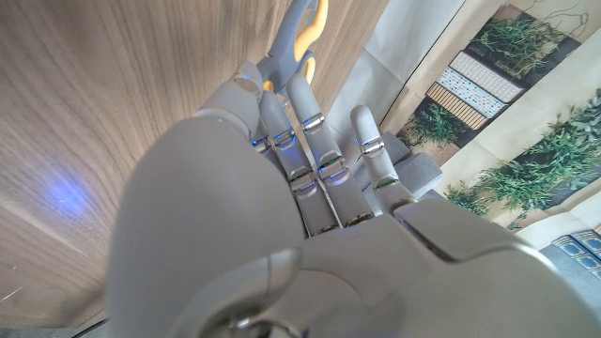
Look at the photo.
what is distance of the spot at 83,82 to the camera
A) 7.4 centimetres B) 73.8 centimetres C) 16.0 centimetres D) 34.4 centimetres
C)
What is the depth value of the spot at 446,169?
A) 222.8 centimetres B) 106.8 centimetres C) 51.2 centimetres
C)
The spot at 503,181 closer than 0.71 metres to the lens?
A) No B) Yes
B)
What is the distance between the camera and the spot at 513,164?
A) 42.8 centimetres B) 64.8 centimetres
A)
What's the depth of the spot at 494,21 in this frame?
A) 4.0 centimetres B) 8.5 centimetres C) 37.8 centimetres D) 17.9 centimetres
C)
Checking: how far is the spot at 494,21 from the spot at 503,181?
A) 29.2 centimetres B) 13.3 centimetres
A)
